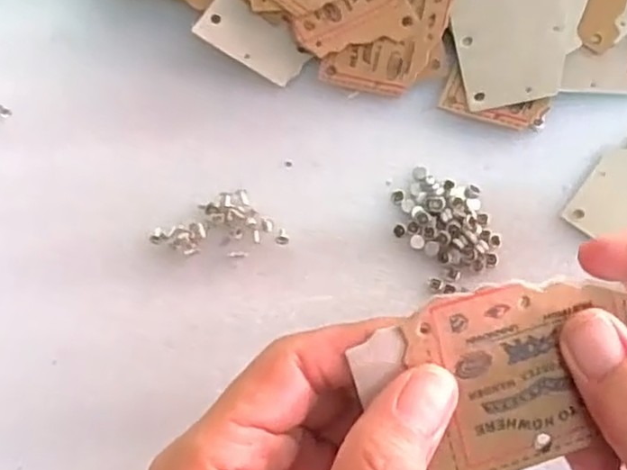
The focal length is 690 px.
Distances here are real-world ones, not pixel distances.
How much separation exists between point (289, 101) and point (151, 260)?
0.10 metres

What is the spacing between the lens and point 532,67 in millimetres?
319

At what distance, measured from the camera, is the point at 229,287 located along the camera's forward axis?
0.31m

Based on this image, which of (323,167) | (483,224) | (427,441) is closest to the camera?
(427,441)

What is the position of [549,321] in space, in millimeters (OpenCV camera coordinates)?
(67, 25, 188)

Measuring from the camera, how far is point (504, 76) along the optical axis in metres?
0.32

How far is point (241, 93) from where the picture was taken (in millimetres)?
352

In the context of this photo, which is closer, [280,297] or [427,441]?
[427,441]

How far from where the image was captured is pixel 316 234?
1.037ft

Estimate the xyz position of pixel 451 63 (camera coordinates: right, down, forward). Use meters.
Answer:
(0.067, -0.083, 0.332)

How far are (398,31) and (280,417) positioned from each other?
0.720ft

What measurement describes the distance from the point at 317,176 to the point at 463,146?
70 mm

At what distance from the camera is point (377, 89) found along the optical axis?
1.108 ft

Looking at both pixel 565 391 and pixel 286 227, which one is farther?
pixel 286 227

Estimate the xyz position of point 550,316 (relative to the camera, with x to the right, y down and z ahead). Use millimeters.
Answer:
(68, 23, 188)

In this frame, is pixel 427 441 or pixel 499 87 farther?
pixel 499 87

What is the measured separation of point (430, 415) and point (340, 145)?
0.596 feet

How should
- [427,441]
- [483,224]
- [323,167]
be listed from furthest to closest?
[323,167], [483,224], [427,441]

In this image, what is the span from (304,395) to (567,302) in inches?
3.12

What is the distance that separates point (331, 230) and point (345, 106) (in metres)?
0.07

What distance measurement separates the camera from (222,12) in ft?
1.17

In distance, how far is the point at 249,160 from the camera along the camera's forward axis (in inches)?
13.28

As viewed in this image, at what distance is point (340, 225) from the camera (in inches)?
12.44
